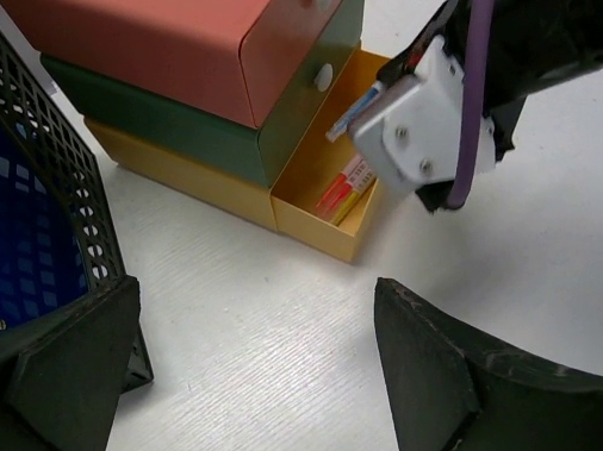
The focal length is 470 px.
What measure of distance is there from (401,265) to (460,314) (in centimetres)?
6.3

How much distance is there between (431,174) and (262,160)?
149mm

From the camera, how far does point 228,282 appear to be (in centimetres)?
41.7

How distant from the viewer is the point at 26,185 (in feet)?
1.22

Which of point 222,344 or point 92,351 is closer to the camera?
point 92,351

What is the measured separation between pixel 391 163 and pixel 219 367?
244 mm

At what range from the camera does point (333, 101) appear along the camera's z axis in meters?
0.49

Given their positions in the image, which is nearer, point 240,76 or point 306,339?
point 240,76

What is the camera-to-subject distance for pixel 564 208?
0.43m

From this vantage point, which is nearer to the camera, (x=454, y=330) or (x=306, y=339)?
(x=454, y=330)

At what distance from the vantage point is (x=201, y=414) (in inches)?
14.39

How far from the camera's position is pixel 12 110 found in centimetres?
31.6

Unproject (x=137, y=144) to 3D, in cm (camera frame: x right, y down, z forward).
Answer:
(-14.7, -7.2, 41.1)

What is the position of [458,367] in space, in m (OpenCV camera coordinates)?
(0.027, 0.025, 0.082)

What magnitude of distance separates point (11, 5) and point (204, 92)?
0.15 m

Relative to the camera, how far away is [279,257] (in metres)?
0.42

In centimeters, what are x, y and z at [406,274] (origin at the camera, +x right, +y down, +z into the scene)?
(9.1, 4.2, 41.0)

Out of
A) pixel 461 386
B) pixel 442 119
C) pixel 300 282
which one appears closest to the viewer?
pixel 461 386

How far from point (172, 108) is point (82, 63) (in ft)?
0.26

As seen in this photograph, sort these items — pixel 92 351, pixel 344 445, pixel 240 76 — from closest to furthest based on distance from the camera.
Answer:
pixel 92 351, pixel 240 76, pixel 344 445

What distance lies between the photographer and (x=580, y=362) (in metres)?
0.37

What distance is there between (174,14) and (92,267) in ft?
0.65

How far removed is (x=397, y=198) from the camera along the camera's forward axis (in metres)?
0.45
